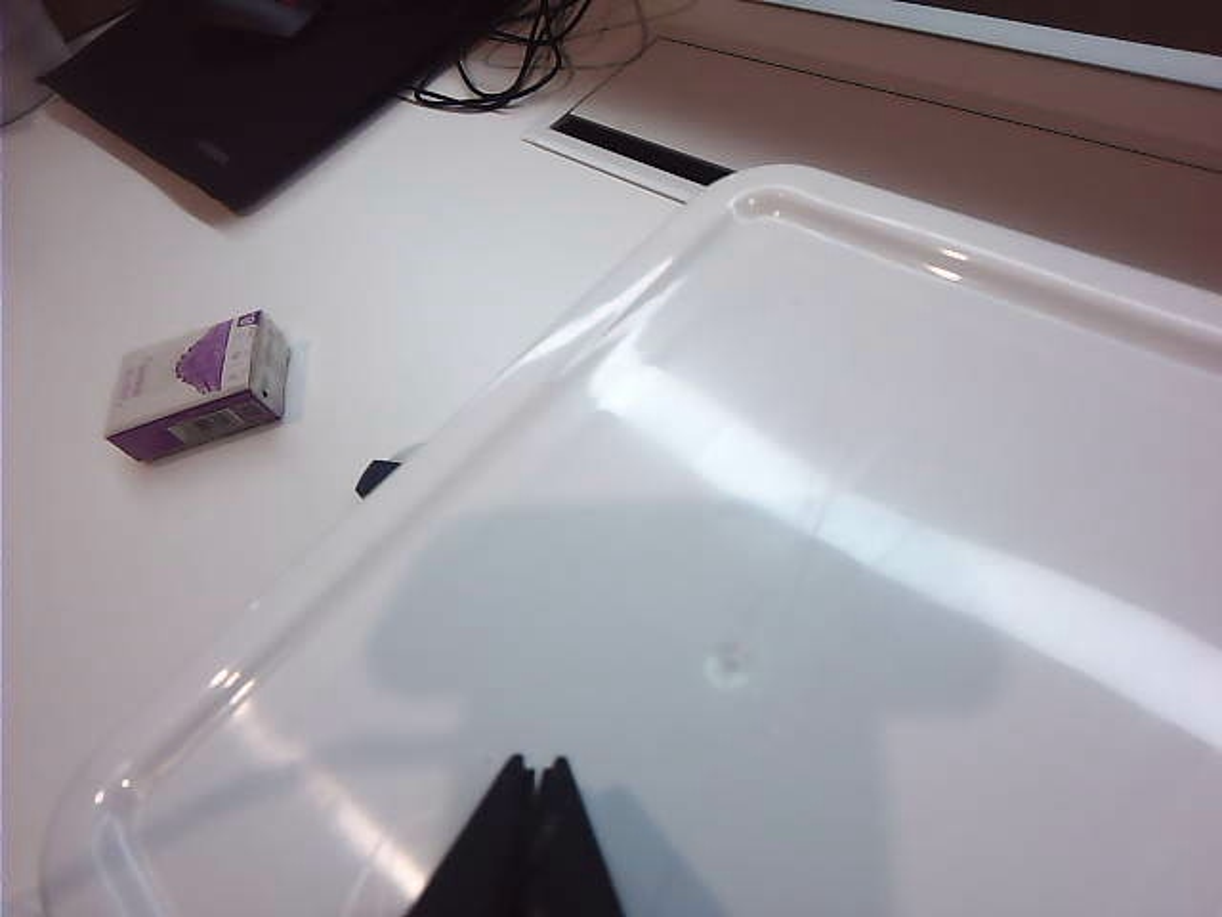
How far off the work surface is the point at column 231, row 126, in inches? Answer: 0.8 inches
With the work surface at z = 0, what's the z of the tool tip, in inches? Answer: 6.5 inches
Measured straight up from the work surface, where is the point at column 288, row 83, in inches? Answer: 0.8 inches
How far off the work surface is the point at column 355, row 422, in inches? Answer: 0.0 inches
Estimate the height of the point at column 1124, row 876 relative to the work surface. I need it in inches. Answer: 0.7 inches
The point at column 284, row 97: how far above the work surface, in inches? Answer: 0.9 inches
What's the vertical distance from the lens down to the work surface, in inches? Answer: 10.2 inches
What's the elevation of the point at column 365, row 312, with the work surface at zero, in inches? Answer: 0.0 inches
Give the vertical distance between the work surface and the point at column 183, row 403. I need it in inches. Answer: 1.1 inches
